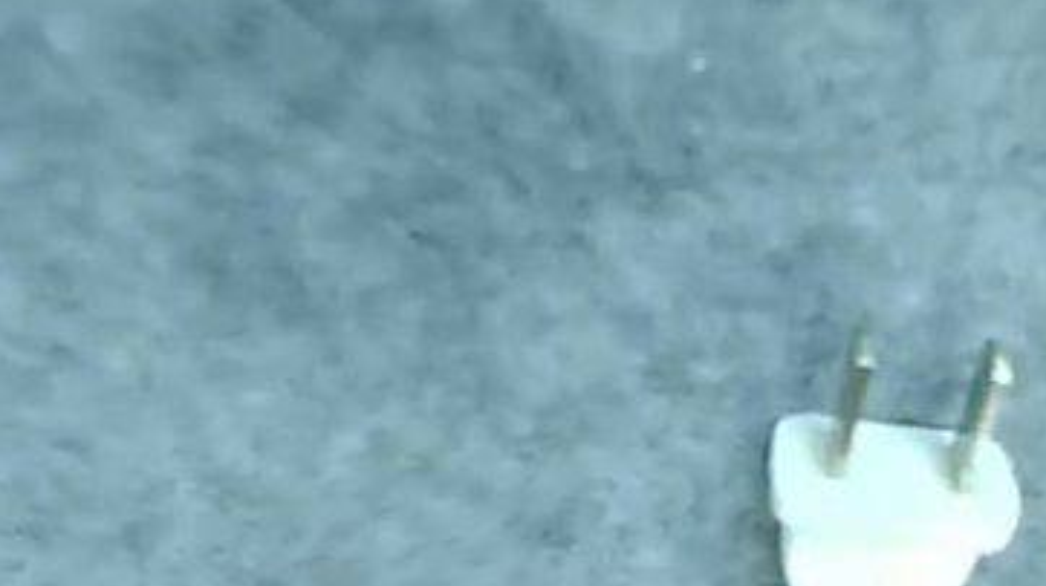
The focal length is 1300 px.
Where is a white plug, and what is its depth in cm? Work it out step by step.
Location: (891, 512)
Edges: (781, 534), (1018, 522)
Apparent size = sqrt((1018 - 781)**2 + (534 - 522)**2) = 237 px
True size ~ 2.4 cm
Depth = focal length * true size / apparent size = 1300 * 2.4 / 237 = 13.2 cm
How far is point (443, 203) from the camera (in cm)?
12.1
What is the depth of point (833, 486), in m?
0.132
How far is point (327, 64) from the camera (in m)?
0.114
